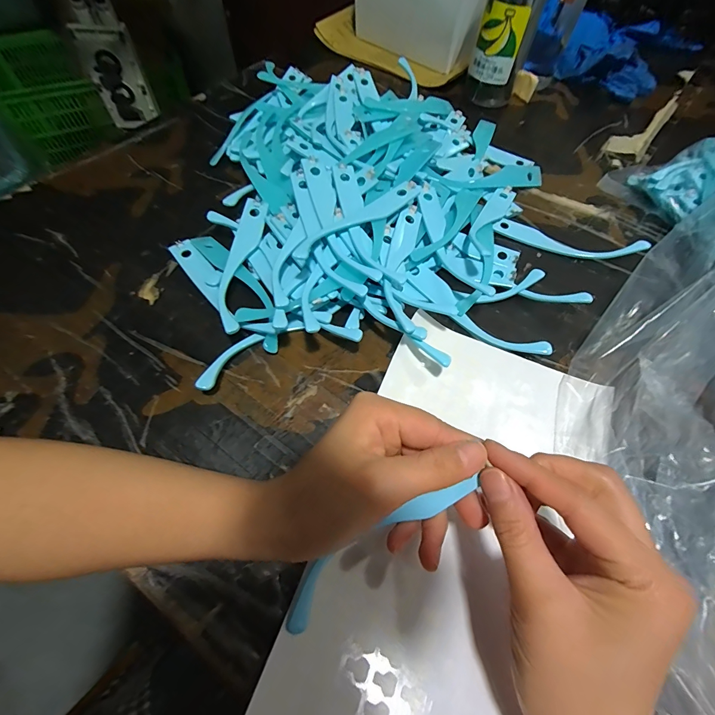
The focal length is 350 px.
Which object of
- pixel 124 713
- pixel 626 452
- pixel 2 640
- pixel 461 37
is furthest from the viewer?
pixel 2 640

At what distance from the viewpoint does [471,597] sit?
20.6 centimetres

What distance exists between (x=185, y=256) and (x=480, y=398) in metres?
0.277

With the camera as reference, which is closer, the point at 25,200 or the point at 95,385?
the point at 95,385

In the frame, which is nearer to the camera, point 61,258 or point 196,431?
point 196,431

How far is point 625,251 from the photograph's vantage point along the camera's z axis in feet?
1.055

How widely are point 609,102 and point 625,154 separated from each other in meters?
0.117

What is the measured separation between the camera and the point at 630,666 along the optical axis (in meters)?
0.127

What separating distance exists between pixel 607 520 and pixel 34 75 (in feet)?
6.876

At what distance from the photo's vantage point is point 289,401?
260 millimetres

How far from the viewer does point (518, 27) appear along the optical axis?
379mm

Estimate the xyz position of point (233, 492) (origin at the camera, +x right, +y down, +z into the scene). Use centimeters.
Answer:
(-6.2, 6.7, 17.6)

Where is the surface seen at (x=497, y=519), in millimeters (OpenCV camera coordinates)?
(64, 74, 162)

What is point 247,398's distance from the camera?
259 millimetres

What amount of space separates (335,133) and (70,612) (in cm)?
117.7

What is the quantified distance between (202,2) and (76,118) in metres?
0.596

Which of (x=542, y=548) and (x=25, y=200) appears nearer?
(x=542, y=548)

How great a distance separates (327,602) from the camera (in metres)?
0.200

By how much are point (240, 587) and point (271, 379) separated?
0.131 meters

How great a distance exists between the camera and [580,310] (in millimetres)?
309

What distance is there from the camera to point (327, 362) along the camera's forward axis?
0.907 feet

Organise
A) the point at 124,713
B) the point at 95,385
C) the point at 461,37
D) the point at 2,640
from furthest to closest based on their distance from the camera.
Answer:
the point at 2,640 → the point at 461,37 → the point at 124,713 → the point at 95,385

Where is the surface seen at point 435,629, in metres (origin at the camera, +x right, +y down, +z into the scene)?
(0.043, 0.151, 0.196)
